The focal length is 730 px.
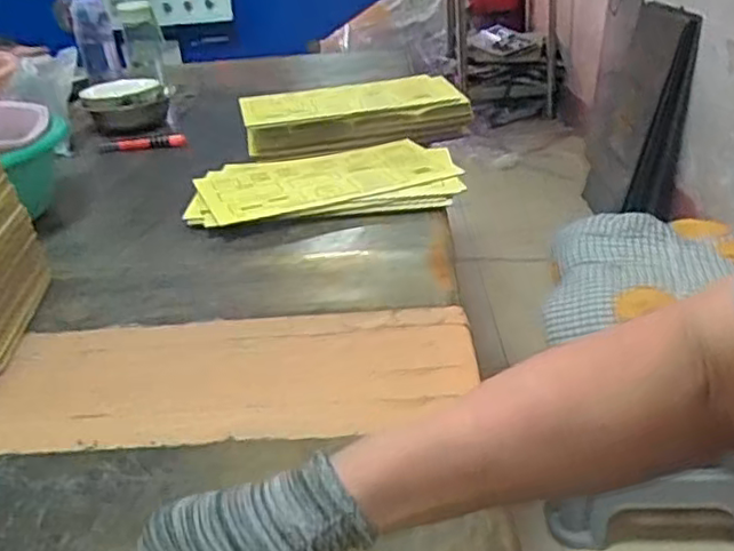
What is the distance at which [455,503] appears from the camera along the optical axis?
0.347 metres

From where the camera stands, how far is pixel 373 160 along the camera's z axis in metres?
0.958

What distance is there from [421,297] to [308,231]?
18.6 centimetres

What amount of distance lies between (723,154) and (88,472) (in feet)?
5.347

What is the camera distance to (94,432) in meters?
0.527

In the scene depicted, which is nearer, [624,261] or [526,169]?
[624,261]

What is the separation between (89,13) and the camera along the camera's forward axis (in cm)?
120.0

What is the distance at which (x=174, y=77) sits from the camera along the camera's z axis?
5.050 feet

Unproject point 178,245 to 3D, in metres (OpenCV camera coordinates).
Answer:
(-0.202, -0.033, 0.789)

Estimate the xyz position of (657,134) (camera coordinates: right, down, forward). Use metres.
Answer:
(0.710, -0.345, 1.762)

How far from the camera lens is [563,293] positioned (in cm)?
110.8

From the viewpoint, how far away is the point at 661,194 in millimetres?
1816

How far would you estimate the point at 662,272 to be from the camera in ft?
3.579

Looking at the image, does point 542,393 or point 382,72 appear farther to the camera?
point 382,72

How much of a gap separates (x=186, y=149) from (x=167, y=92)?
17.9cm

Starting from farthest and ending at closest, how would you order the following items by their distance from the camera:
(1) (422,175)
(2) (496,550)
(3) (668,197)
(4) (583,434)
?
(3) (668,197) > (1) (422,175) > (2) (496,550) > (4) (583,434)

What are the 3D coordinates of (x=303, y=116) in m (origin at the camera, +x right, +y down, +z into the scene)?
(-0.085, -0.214, 0.979)

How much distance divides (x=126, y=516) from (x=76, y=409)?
0.419ft

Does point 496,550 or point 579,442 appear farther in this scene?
point 496,550

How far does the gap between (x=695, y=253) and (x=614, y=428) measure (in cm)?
86.9

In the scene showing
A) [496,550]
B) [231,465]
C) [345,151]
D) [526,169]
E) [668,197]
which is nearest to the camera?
[496,550]

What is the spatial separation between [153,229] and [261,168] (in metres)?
0.167

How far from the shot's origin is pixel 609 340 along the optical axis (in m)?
0.362
